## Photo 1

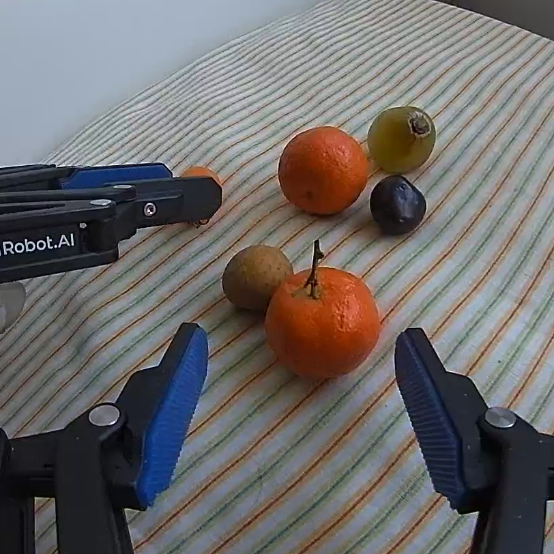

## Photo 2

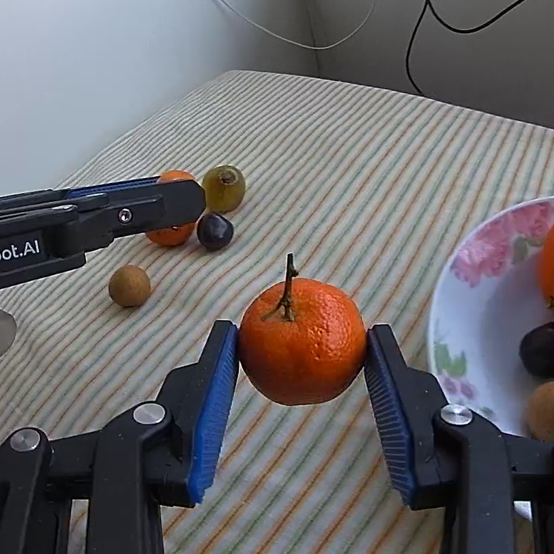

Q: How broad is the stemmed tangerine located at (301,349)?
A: Looks like 35 mm.
